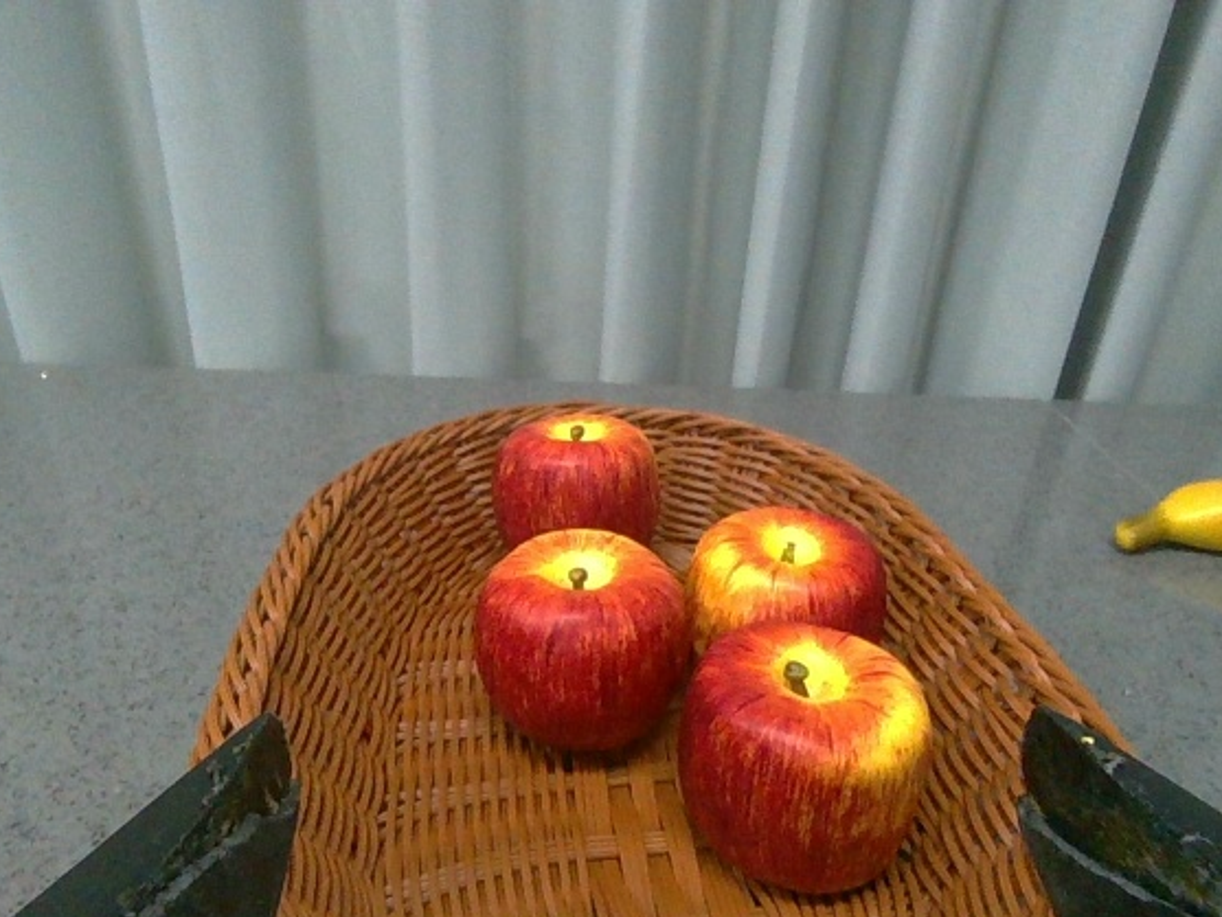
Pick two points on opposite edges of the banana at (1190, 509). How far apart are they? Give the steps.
Real span ~ 3.4 cm
Edges: (1188, 547), (1192, 483)
Span in pixels = sqrt((1192 - 1188)**2 + (547 - 483)**2) = 64 px
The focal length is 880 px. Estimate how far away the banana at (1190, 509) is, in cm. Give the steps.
Distance from the camera = focal length * real span / span in pixels = 880 * 3.4 / 64 = 46.8 cm
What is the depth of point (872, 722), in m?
0.221
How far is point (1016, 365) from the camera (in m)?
0.650
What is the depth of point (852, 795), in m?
0.216
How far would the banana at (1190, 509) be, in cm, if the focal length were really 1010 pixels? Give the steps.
Distance from the camera = focal length * real span / span in pixels = 1010 * 3.4 / 64 = 53.7 cm
